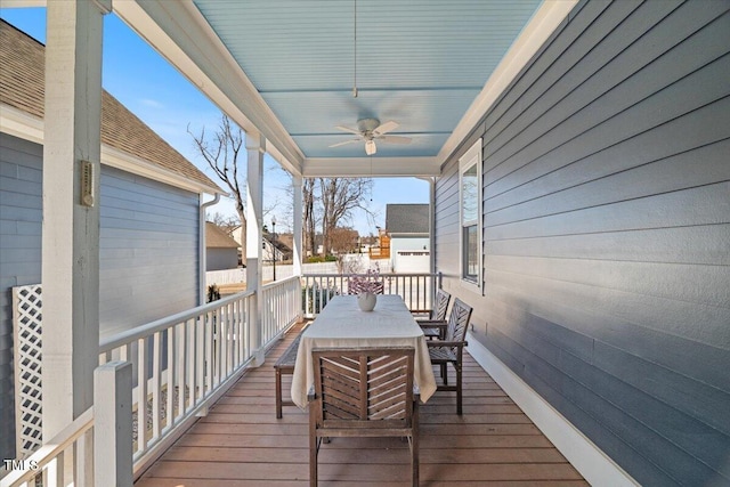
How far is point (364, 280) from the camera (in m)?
3.58
